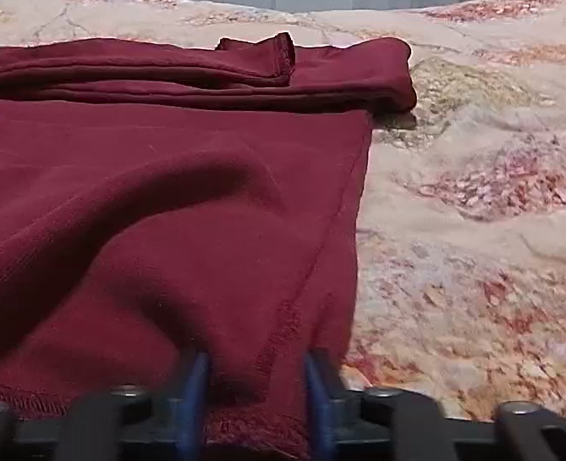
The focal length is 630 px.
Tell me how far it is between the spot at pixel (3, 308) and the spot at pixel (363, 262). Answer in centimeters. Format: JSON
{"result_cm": 12.2}
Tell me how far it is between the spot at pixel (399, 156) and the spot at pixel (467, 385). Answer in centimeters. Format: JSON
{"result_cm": 20.7}
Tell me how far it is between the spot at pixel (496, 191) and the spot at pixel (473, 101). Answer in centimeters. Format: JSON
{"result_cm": 15.2}
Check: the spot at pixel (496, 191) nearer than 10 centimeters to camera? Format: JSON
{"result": false}
